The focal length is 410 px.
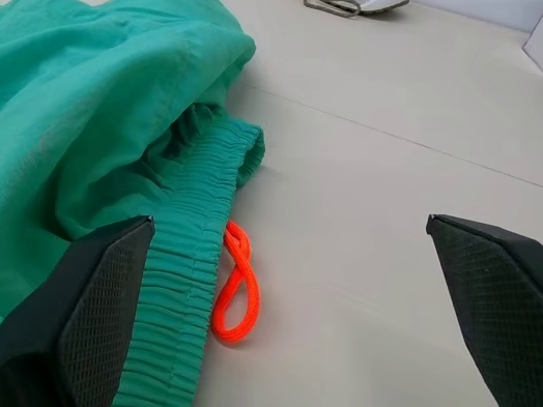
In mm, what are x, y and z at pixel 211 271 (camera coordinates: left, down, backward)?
(22, 25, -149)

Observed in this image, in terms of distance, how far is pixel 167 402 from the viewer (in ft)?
0.39

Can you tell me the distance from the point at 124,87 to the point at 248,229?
7.9 centimetres

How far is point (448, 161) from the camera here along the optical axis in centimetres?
27.7

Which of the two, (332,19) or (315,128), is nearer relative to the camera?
(315,128)

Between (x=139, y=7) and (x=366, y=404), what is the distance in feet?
0.76

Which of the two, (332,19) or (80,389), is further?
(332,19)

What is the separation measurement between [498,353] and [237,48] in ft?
0.67

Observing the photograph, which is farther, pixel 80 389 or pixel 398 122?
pixel 398 122

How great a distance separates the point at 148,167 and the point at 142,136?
0.02 m

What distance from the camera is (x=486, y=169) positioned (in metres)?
0.28

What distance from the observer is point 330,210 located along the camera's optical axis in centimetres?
20.8

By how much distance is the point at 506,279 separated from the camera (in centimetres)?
7.5

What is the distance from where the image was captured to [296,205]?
0.20 metres

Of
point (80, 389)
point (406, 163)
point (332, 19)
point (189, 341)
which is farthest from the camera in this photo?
point (332, 19)

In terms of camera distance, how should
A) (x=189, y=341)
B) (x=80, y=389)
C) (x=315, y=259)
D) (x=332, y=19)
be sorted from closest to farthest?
(x=80, y=389)
(x=189, y=341)
(x=315, y=259)
(x=332, y=19)

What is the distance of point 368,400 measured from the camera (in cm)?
13.8

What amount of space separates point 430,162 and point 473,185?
2.9 centimetres

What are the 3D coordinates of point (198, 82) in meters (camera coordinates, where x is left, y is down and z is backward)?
(0.034, -0.056, -0.186)

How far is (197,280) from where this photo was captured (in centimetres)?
14.4

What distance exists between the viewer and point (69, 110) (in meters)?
0.12

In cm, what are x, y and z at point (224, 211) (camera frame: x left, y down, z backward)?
(2.0, 0.3, -17.1)

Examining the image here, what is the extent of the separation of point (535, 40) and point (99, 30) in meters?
0.52
